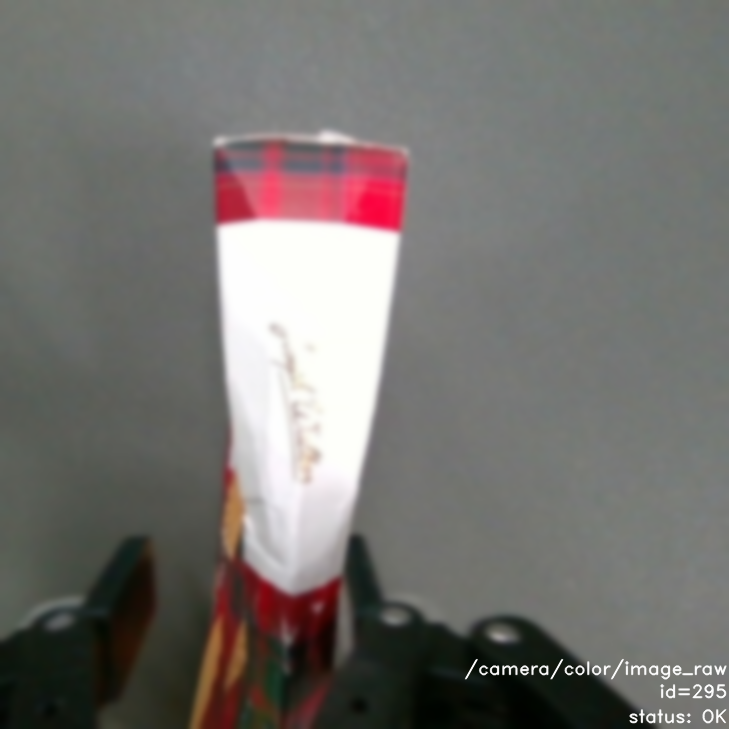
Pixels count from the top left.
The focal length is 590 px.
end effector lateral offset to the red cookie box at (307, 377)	right by 1.7 cm
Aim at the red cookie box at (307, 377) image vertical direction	up
